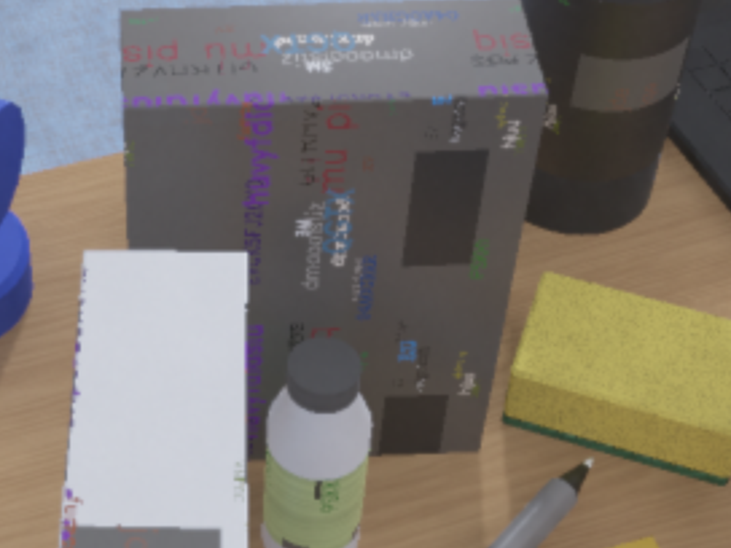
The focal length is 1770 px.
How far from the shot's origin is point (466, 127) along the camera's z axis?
687mm

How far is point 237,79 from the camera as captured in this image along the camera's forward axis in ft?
2.21

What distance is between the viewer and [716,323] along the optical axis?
33.74 inches

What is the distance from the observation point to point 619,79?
34.12 inches

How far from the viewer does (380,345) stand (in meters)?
0.78

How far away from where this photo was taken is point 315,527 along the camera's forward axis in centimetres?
76.3
